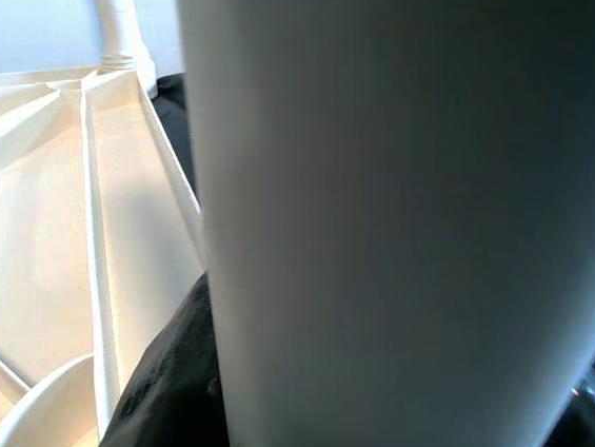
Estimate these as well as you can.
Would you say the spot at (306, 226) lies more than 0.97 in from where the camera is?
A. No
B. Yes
B.
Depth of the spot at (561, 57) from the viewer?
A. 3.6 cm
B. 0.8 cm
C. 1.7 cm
A.
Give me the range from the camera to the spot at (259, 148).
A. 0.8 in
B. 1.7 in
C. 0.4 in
B.
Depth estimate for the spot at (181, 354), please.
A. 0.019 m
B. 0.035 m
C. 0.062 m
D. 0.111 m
C.
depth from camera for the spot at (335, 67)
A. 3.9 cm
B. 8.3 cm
A.
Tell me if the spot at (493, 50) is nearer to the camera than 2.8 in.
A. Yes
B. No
A.
